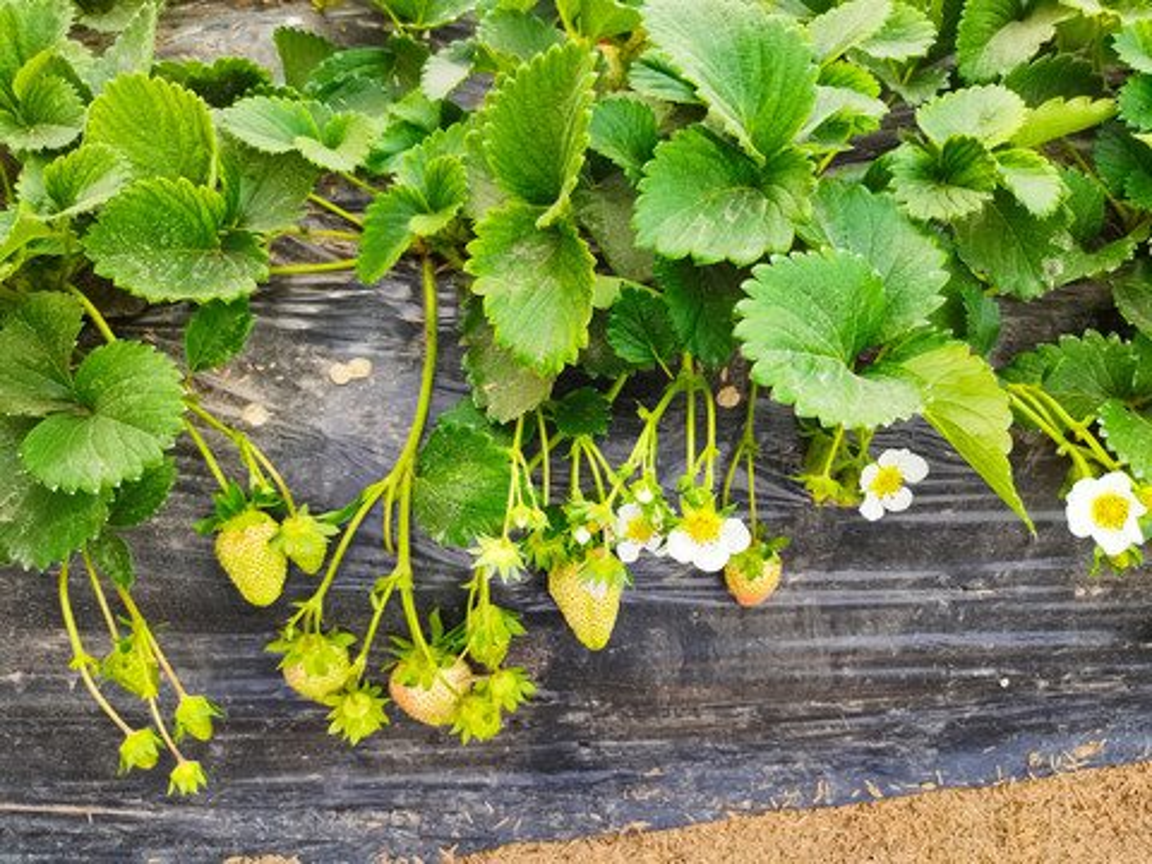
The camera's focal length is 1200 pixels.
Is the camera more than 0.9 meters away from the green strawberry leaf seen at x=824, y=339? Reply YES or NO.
NO

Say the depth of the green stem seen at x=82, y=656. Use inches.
16.7 inches

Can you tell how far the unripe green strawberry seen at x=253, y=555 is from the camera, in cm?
42.6 centimeters

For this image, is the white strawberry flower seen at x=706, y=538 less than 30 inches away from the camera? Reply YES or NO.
YES

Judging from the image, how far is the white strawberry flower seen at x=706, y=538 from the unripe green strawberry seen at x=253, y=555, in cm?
16.1 centimeters

